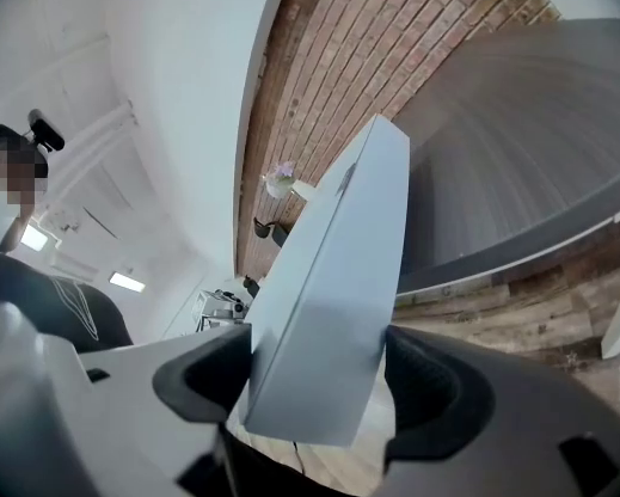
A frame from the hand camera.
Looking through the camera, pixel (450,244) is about 4.4 in away.
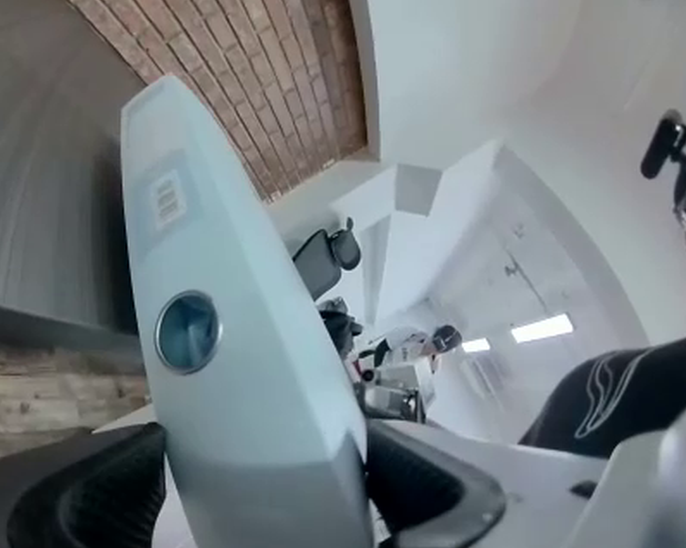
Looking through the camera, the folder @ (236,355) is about 3.7 in away.
